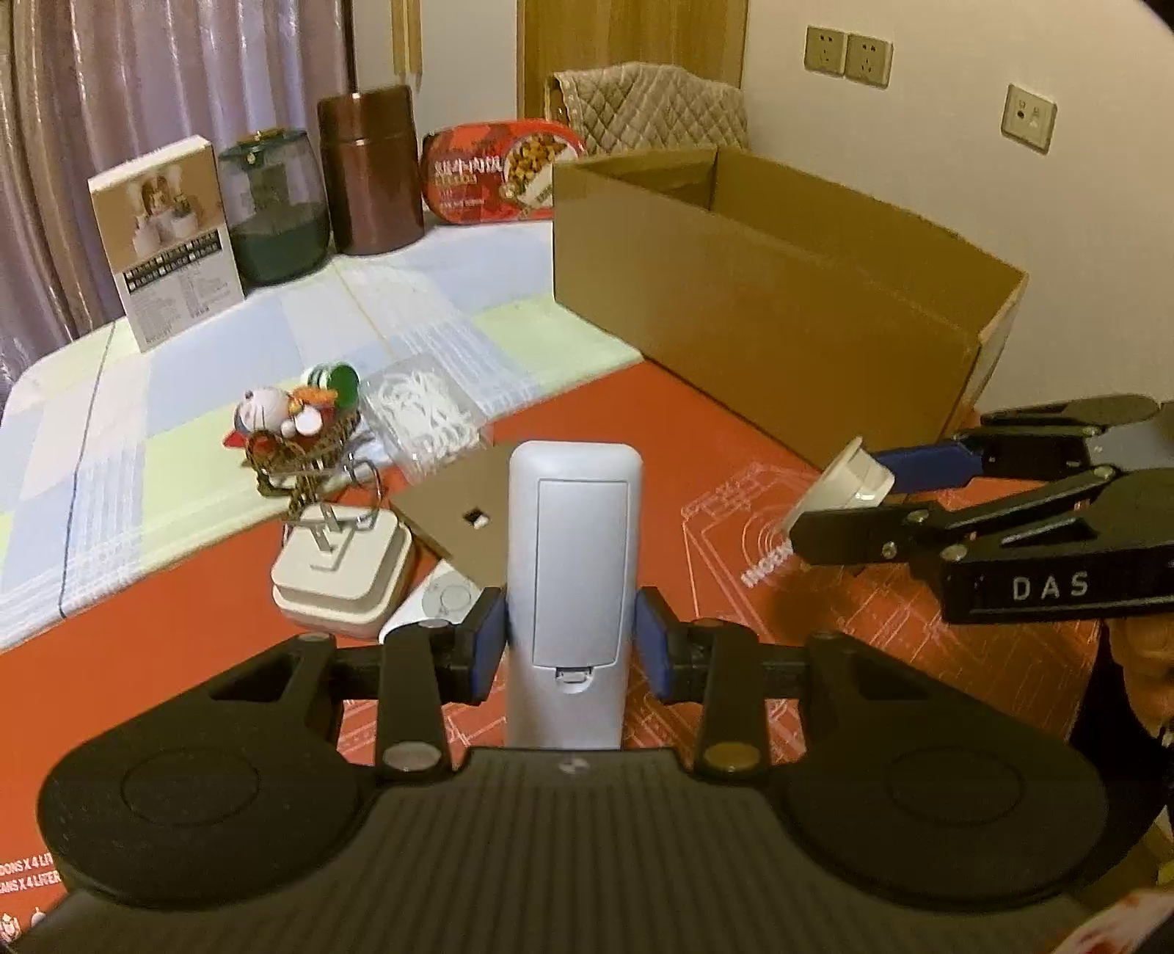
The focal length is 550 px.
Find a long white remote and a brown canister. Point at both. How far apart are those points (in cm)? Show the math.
Long white remote: at (572, 494), depth ~ 14.1 cm
Brown canister: at (368, 130), depth ~ 47.0 cm
Offset in the image plane ~ 42.1 cm
Depth offset = 47.0 - 14.1 = 32.9 cm
Total distance = sqrt(offset in the image plane**2 + depth offset**2) = sqrt(42.1**2 + 32.9**2) = 53.4 cm
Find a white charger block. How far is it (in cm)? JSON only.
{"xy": [348, 588], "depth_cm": 22.8}
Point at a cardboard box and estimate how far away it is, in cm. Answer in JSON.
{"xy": [833, 316], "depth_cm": 26.6}
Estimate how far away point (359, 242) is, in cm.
55.0
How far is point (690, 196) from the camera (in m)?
0.494
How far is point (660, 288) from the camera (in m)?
0.363
